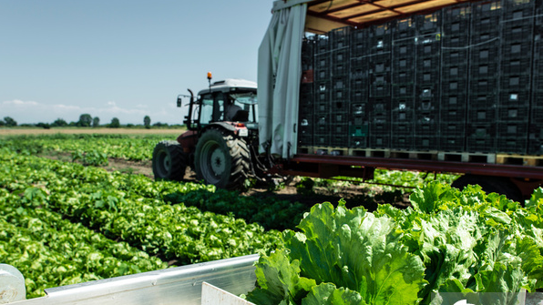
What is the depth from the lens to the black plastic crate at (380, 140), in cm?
778.9
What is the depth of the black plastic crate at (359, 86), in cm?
800.8
